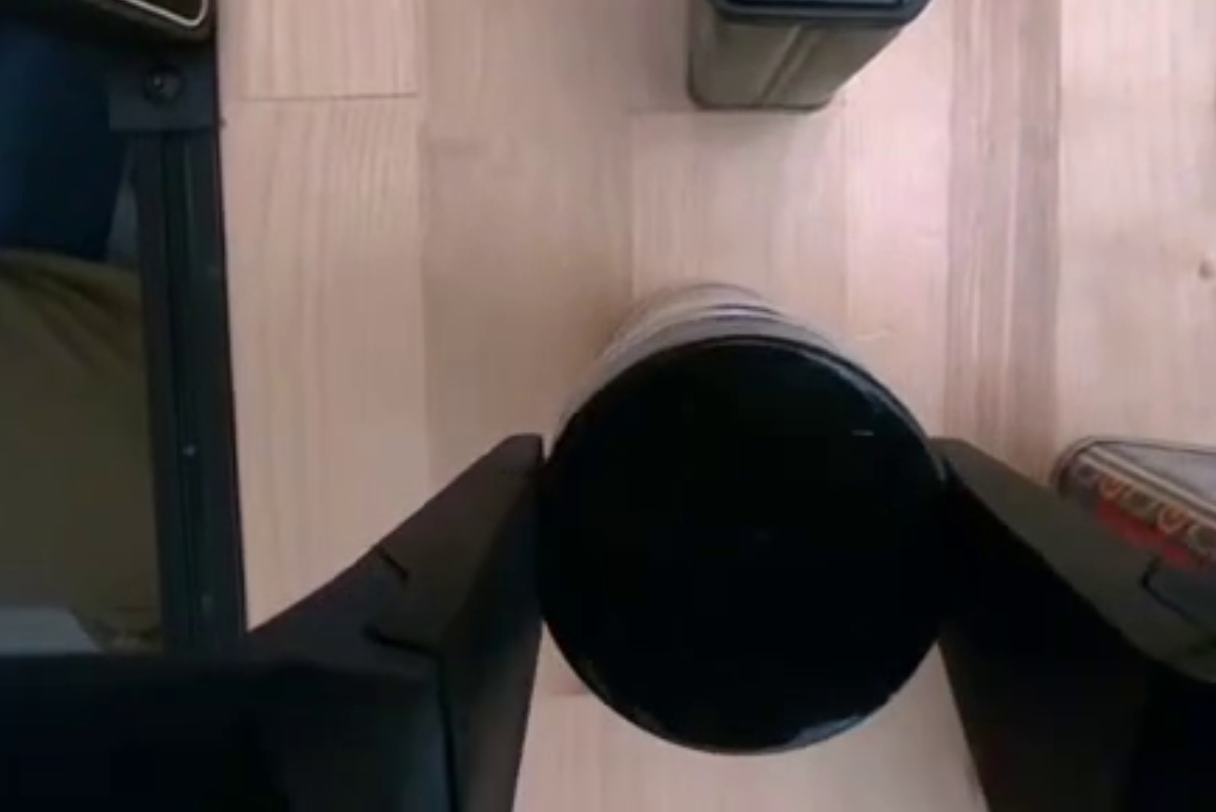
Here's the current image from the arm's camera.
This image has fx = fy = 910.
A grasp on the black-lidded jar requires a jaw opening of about 43 mm.
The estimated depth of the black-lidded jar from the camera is 90 mm.
